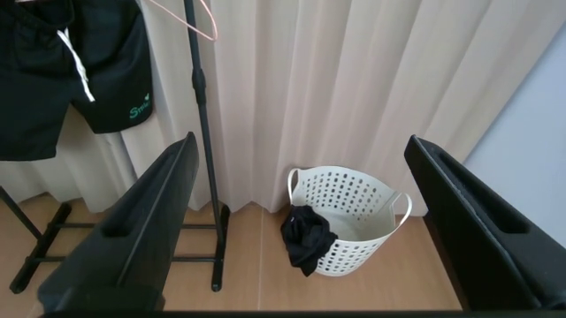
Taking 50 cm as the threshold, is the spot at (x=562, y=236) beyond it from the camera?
Yep.
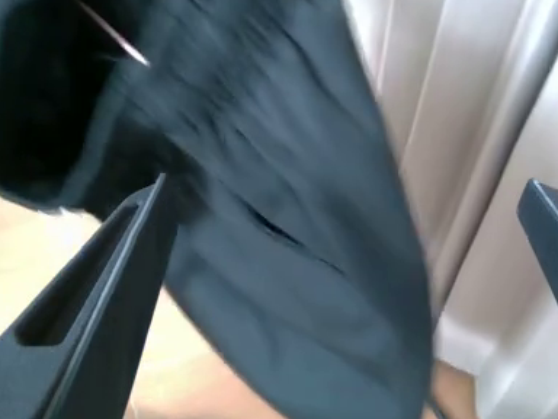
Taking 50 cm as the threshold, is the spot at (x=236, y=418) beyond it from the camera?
Yep.
